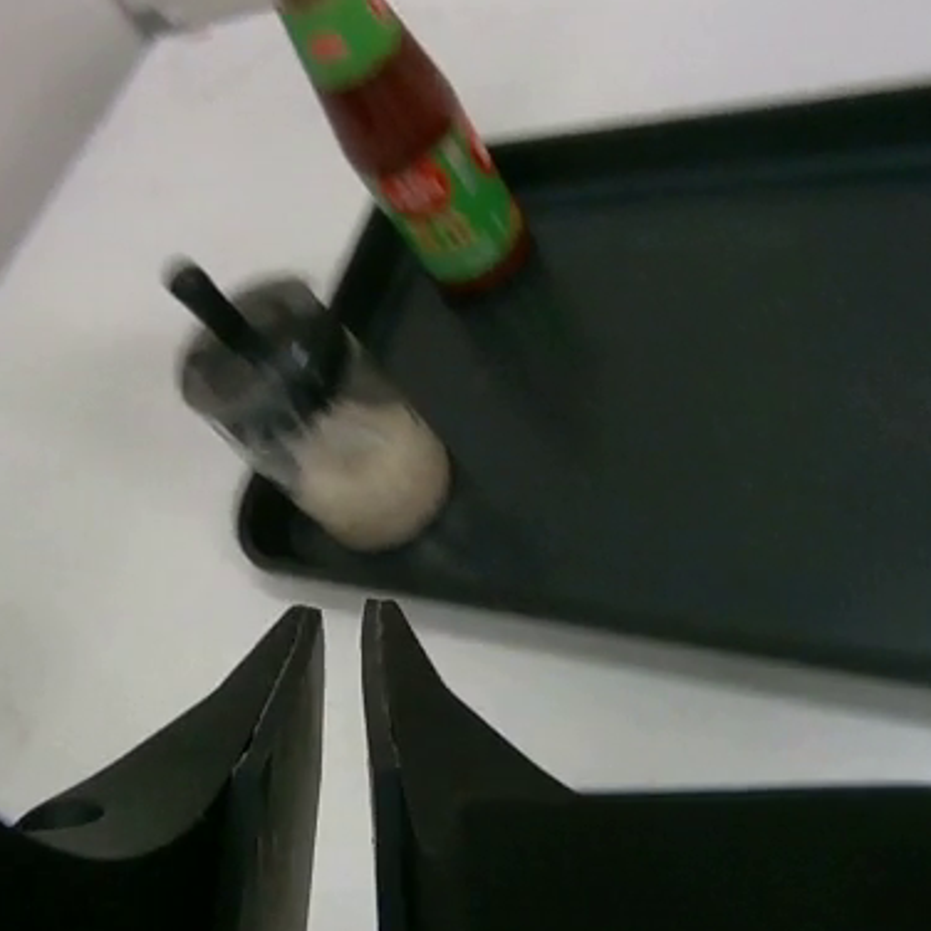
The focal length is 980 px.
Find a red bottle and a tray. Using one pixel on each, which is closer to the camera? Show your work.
Red bottle: pixel (412, 144), depth ≈ 39.5 cm
Tray: pixel (808, 392), depth ≈ 35.6 cm
Comparison: 35.6 < 39.5
Answer: tray
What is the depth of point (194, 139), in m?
0.686
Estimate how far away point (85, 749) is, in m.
0.447
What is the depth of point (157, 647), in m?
0.457
